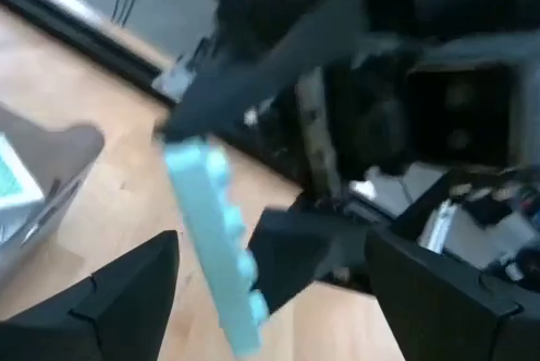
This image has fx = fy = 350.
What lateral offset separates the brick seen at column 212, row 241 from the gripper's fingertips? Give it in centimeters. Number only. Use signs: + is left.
+1.7

